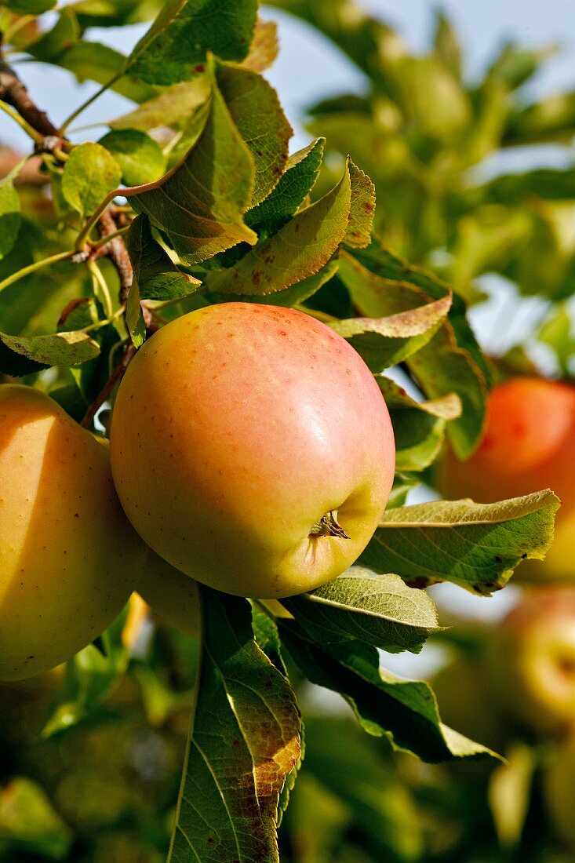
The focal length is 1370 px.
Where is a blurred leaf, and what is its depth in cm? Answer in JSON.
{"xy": [378, 696], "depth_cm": 39.8}
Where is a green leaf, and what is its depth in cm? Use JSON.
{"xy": [441, 351], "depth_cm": 43.6}
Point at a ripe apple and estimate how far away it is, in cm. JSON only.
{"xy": [253, 448], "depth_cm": 32.0}
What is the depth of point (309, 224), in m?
0.347
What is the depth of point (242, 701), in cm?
36.1
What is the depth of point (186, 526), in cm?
32.2
